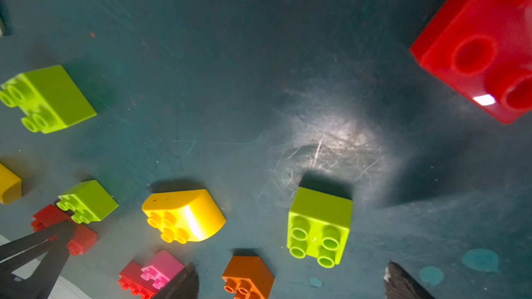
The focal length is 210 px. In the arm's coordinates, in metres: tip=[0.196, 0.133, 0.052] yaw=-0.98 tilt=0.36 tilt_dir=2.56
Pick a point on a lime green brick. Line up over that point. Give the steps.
Lime green brick: at (319, 227)
Where the gripper would land: (299, 239)
Error right in the image ≈ 0.009 m
Error up in the image ≈ 0.007 m
Image right, in the arm's axes = (cos(yaw), sin(yaw)) = (cos(-0.98), sin(-0.98)) = (0.557, -0.830)
Image up, in the arm's axes = (-sin(yaw), cos(yaw)) = (0.830, 0.557)
Move = error right * image right + error up * image up = 0.009 * (0.557, -0.830) + 0.007 * (0.830, 0.557) = (0.011, -0.004) m
Goal = tip + move = (0.196, 0.133) + (0.011, -0.004) = (0.207, 0.129) m
Distance to move = sqrt(0.011^2 + (-0.004)^2) = 0.012 m
Already lined up (within 0.02 m)? 0.012 < 0.02, so yes
